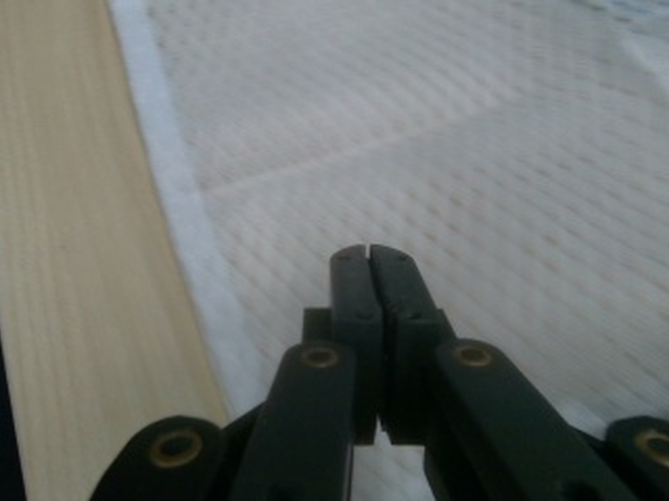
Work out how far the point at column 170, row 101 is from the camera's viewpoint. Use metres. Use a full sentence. The distance between the lens and the point at column 170, row 101 is 0.143 metres.
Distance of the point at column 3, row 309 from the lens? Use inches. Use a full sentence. From the lens, the point at column 3, row 309 is about 5.0 inches away.
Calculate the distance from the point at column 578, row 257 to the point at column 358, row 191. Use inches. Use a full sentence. The distance of the point at column 578, row 257 from the point at column 358, row 191 is about 2.7 inches.
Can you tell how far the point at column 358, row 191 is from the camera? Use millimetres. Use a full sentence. The camera sees the point at column 358, row 191 at a depth of 141 millimetres.
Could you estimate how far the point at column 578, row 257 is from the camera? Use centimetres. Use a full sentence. The camera is separated from the point at column 578, row 257 by 13.9 centimetres.
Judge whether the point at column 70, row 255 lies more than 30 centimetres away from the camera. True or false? false
